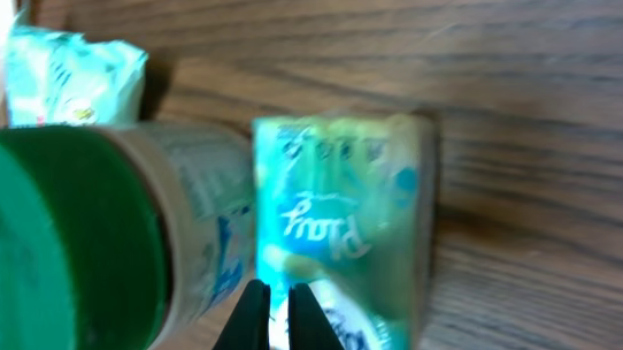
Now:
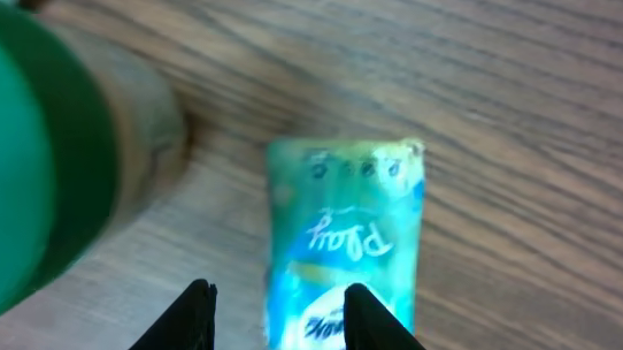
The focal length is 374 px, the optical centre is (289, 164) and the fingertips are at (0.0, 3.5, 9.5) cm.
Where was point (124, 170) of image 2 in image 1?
[174, 251]
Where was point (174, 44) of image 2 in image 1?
[253, 106]
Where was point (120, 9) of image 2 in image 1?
[209, 89]
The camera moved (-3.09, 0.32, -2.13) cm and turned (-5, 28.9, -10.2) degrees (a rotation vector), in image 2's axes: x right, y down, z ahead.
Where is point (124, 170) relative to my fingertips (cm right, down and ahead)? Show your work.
Match in image 1: (174, 251)
Lens distortion: small
Corrected for the turn = (174, 251) rotated by (5, -28.9, 10.2) degrees = (-111, 193)
Shift in x = -111 - 124 = -235 px
Pixels from centre = -111 - 289 = -400 px
Depth = (focal length * move right - pixels from centre * move ahead) / shift = (374 * (-3.09) - (-400) * (-2.13)) / (-235) = (-1155.66 - 852) / (-235) = -2007.66 / (-235) = 8.5 cm
Right of the camera = (x - centre x) * depth / focal length = (124 - 289) * 8.5 / 374 = -3.8 cm
Down from the camera = (y - centre y) * depth / focal length = (170 - 164) * 8.5 / 374 = 0.1 cm
From the fingertips = (right, down, depth) - fingertips = (-3.8, 0.1, 8.5) - (0.0, 3.5, 9.5) = (-3.8, -3.4, -1.0) cm
Is that point where the fingertips would close? no
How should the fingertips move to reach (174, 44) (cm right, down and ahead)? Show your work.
Match in image 1: (253, 106)
Lens distortion: small
Corrected for the turn = (253, 106) rotated by (5, -28.9, 10.2) degrees = (49, 30)
Shift in x = 49 - 174 = -125 px
Pixels from centre = 49 - 289 = -240 px
Depth = (focal length * move right - pixels from centre * move ahead) / shift = (374 * (-3.09) - (-240) * (-2.13)) / (-125) = (-1155.66 - 511.2) / (-125) = -1666.86 / (-125) = 13.3 cm
Right of the camera = (x - centre x) * depth / focal length = (174 - 289) * 13.3 / 374 = -4.1 cm
Down from the camera = (y - centre y) * depth / focal length = (44 - 164) * 13.3 / 374 = -4.3 cm
From the fingertips = (right, down, depth) - fingertips = (-4.1, -4.3, 13.3) - (0.0, 3.5, 9.5) = (-4.1, -7.8, 3.8) cm
Is that point where the fingertips would close? no
